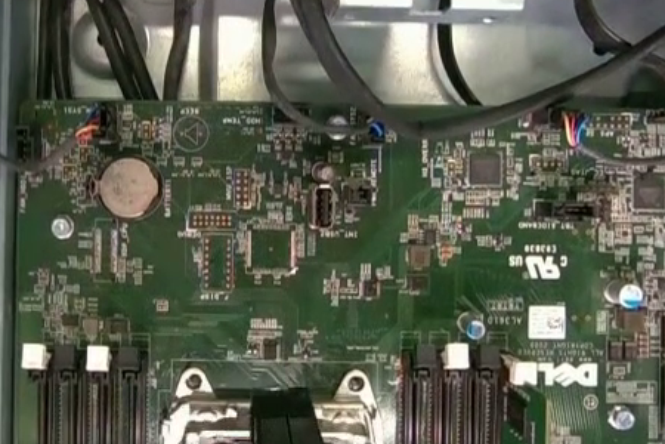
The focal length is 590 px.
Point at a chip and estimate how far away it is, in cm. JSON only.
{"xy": [648, 185], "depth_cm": 20.3}
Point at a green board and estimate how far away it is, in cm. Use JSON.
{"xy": [293, 255], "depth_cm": 20.3}
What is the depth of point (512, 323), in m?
0.203
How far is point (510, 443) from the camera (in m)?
0.189
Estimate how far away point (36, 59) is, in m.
0.217
